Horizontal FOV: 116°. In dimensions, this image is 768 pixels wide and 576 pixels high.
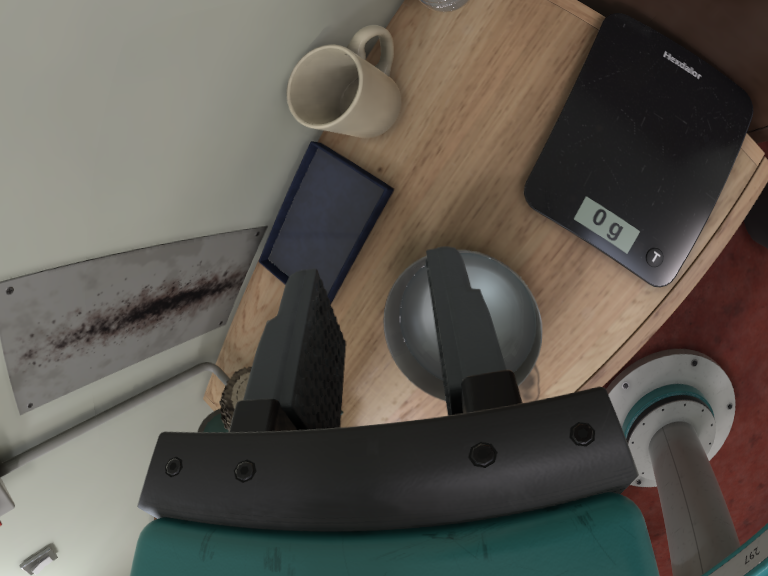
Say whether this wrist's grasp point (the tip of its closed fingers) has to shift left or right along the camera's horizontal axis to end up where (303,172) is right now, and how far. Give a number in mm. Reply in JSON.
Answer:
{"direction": "left", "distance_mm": 93}

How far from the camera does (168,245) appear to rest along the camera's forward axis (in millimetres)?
327

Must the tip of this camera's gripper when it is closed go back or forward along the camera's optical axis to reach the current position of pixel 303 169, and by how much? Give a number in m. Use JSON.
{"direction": "forward", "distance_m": 0.288}

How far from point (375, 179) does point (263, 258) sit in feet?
0.61

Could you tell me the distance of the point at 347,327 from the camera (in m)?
0.46

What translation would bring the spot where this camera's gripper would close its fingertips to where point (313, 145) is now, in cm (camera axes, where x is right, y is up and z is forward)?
(-7.9, 16.6, 27.3)

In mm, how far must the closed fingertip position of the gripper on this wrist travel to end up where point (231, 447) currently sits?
76

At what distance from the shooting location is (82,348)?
0.29 metres

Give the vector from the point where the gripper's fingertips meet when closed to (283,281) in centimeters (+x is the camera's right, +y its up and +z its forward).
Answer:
(-12.4, 1.3, 32.8)

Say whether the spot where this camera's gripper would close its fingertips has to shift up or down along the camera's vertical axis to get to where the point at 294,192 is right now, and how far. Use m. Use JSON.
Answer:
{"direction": "up", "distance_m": 0.119}

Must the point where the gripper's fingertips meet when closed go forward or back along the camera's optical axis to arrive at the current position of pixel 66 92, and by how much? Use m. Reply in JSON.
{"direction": "forward", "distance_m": 0.019}

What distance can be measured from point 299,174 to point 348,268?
124 millimetres

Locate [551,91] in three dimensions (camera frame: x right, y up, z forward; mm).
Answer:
(159, 186, 303)

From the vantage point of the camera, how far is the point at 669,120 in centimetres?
24.8

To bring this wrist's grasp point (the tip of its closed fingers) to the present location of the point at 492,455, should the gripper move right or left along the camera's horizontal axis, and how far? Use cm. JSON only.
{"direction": "right", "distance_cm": 1.9}

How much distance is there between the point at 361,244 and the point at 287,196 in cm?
10.8

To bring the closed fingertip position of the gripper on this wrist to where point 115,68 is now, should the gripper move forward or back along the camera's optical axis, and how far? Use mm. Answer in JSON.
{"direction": "forward", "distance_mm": 38}

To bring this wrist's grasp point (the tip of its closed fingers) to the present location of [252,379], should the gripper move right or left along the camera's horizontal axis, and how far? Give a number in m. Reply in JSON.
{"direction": "left", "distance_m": 0.032}

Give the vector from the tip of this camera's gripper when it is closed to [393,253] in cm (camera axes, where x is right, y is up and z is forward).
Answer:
(1.1, 4.2, 28.0)

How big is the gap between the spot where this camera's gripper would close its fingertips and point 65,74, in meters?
0.23
